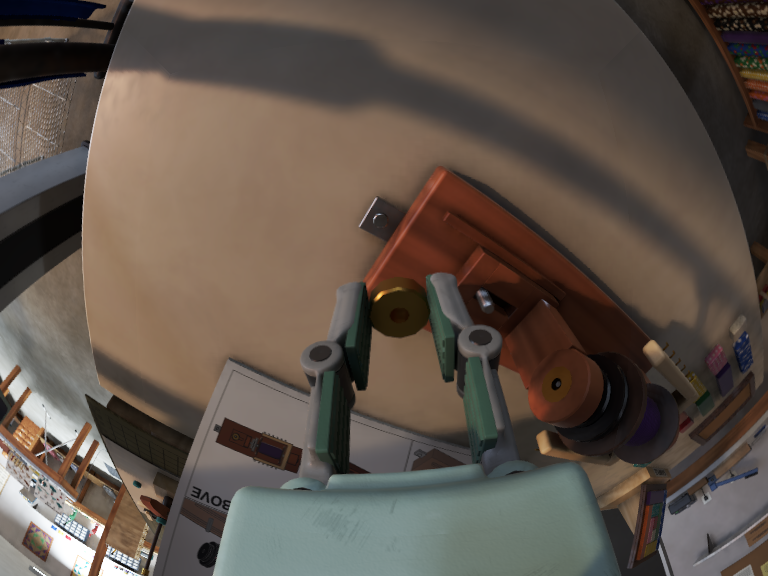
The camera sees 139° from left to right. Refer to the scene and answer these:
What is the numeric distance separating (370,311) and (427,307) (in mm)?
25

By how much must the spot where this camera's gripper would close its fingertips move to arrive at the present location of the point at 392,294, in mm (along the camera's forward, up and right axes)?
(-3, 11, -3)

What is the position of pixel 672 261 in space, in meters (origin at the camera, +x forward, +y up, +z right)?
(0.214, 0.026, 0.278)

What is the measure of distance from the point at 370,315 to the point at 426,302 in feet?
0.082

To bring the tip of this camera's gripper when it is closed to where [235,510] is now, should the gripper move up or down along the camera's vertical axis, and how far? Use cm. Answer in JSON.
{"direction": "down", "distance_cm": 2.9}

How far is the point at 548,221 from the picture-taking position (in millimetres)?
202

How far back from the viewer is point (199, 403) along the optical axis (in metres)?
0.314

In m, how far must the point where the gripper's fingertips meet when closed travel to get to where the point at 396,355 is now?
0.137

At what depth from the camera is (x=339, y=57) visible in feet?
0.490

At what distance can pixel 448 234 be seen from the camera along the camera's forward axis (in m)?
0.185

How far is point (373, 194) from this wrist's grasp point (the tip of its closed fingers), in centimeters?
9.5

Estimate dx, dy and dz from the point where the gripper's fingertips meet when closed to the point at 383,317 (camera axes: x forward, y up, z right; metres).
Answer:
(0.003, 0.000, -0.007)

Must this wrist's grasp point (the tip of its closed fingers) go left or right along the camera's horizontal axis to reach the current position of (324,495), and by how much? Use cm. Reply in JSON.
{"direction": "left", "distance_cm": 1.8}

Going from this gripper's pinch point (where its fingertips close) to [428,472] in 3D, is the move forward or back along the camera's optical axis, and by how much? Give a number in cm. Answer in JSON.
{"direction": "back", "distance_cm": 8.0}

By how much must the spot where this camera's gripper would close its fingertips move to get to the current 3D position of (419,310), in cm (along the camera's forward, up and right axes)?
(0.1, 0.3, 0.9)

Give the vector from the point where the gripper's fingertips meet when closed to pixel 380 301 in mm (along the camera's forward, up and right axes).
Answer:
(-1, 8, -8)

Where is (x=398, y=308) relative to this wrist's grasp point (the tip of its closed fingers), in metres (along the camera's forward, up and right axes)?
(0.015, 0.003, 0.000)

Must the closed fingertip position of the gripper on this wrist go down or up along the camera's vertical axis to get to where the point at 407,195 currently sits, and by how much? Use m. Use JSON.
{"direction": "up", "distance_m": 0.072}

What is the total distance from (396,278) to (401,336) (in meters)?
0.027

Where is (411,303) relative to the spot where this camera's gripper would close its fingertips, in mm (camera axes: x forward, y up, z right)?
(-1, 7, 5)
